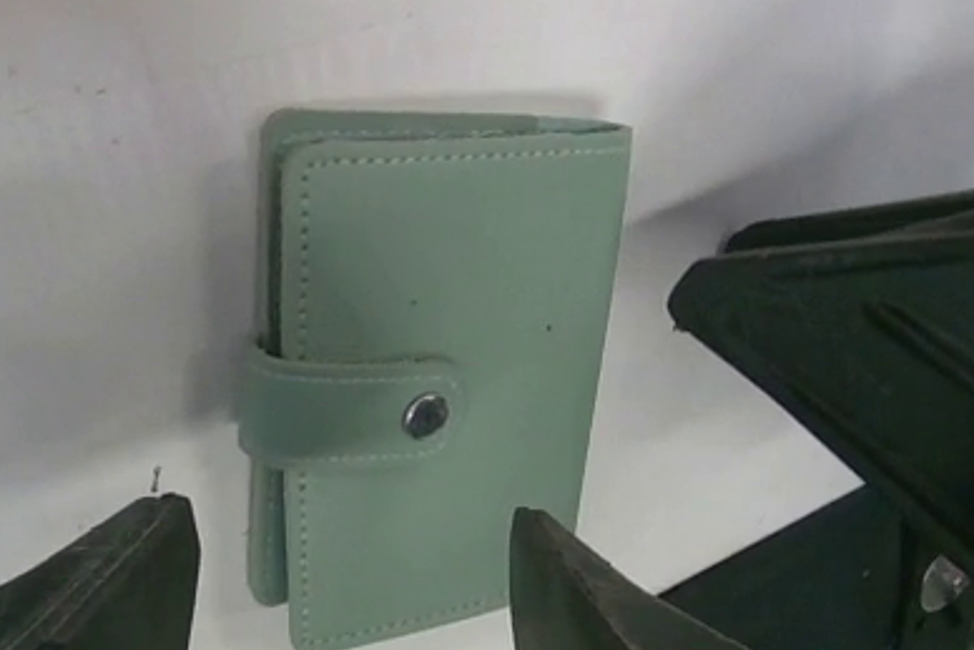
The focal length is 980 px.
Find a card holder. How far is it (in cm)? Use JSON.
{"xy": [438, 244], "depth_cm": 18.2}
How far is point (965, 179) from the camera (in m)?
0.266
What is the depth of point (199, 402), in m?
0.190
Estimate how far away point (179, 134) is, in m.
0.168
